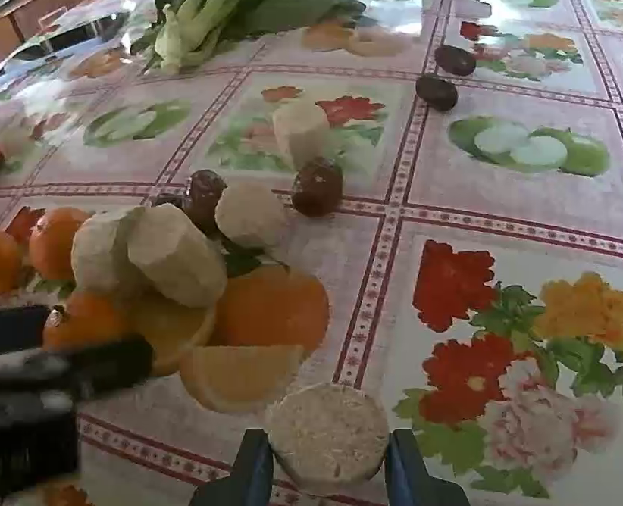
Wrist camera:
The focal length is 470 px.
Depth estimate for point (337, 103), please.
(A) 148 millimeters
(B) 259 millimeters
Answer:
B
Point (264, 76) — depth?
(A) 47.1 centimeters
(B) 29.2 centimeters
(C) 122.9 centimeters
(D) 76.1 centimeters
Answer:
B
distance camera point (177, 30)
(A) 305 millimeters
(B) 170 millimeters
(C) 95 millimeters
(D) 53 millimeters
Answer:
A
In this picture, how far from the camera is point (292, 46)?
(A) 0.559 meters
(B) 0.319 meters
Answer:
B
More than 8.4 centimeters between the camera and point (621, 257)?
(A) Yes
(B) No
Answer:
A
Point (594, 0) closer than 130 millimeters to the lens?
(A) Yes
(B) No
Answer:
B
